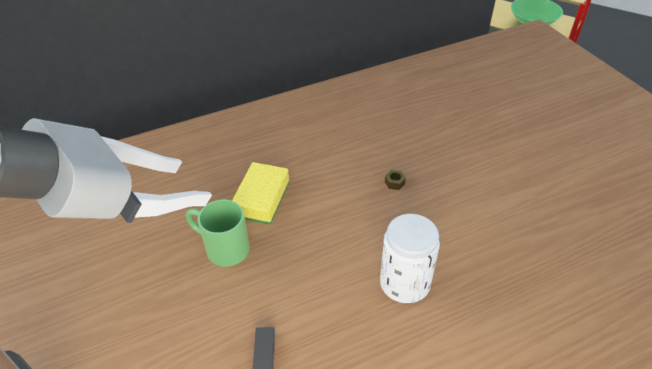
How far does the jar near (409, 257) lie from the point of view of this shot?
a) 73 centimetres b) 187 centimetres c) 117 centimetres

a

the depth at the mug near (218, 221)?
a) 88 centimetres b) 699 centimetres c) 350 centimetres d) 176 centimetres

a

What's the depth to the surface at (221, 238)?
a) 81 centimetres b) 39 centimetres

a

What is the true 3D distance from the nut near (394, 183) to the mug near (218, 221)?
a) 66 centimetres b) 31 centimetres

b

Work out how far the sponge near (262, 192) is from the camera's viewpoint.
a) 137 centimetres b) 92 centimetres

b

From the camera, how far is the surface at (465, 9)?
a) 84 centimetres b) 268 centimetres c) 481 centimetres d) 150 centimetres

d

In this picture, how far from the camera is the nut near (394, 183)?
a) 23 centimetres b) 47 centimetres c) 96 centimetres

c

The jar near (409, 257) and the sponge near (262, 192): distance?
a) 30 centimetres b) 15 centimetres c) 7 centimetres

a

